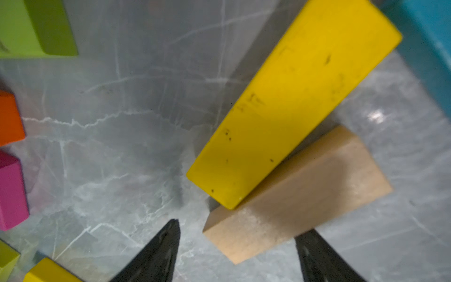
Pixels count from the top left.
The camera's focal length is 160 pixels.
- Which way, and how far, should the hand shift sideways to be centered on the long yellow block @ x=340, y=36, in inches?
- 1.4 in to the right
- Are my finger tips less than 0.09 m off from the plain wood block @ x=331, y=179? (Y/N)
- Y
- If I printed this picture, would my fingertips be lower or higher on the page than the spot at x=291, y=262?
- higher
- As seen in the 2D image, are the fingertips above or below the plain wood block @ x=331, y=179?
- below
